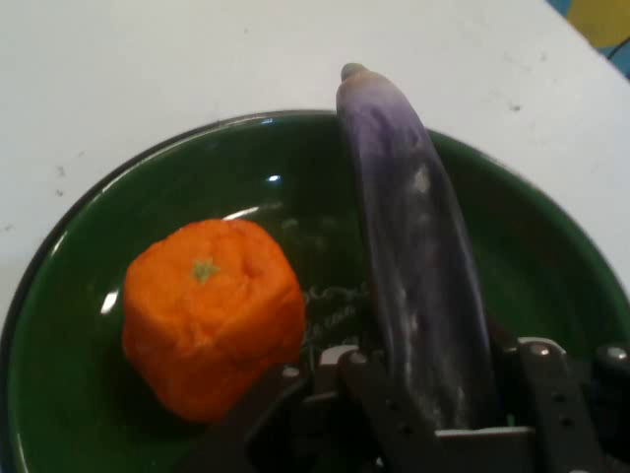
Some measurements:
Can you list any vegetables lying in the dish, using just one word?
Eggplant
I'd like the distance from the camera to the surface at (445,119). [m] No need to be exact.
0.33 m.
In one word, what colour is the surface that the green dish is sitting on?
White
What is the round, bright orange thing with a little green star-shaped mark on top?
It looks like a mandarin orange, possibly a fake one.
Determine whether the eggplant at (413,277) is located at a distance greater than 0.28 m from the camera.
No.
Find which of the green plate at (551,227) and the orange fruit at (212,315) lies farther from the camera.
The green plate.
